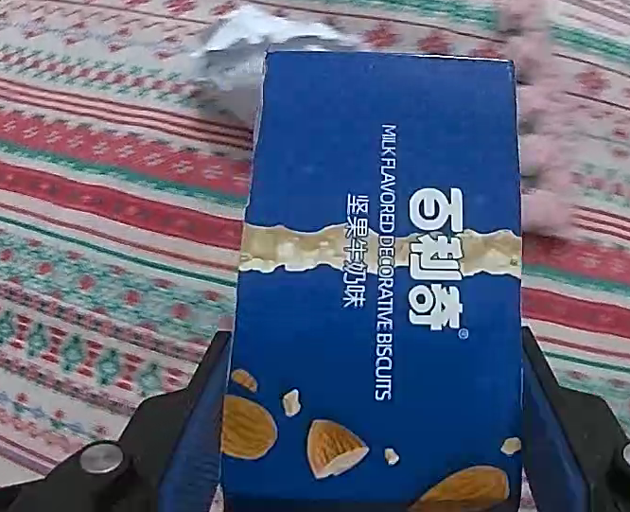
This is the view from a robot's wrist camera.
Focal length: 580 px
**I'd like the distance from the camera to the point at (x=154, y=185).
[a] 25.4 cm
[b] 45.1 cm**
a

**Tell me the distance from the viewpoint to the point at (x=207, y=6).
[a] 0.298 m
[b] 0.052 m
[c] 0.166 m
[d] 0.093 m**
a

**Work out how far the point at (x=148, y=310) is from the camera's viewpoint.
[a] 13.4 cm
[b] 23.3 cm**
b

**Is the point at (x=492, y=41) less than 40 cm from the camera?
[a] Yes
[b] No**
a

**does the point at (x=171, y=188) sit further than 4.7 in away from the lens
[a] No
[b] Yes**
b

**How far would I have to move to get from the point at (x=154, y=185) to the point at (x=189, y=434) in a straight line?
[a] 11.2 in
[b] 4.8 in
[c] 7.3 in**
c

